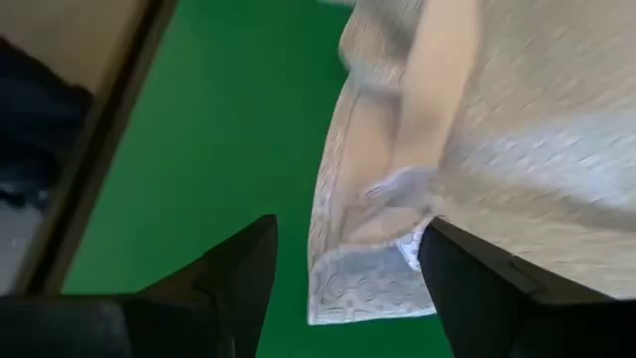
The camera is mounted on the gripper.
[INFO] the surface at (604, 174) observed depth: 5.1 inches
[INFO] sensor-to-surface at (464, 302) distance: 3.1 inches
[INFO] farther object (the surface at (509, 341) | the surface at (251, 70)): The surface at (251, 70)
[INFO] viewer distance to the surface at (367, 259): 4.7 inches
[INFO] the surface at (367, 51) camera distance: 5.7 inches
[INFO] camera depth of the surface at (305, 152): 5.5 inches
